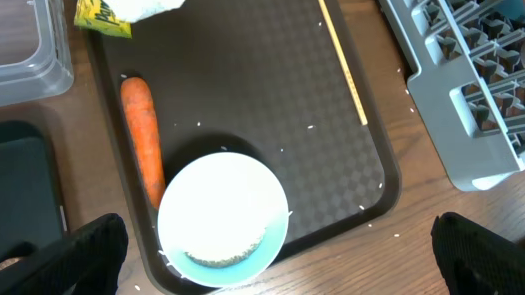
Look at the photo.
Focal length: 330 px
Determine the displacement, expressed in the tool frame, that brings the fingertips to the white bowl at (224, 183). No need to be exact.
It's 57 millimetres to the left, 134 millimetres down and 194 millimetres forward.
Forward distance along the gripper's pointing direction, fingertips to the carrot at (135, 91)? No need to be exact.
225 millimetres more.
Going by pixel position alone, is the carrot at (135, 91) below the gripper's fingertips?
No.
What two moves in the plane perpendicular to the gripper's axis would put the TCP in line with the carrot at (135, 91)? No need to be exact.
To line the gripper up with the carrot at (135, 91) in its own frame, it should move 143 millimetres to the left and 47 millimetres down.
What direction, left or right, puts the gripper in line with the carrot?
left
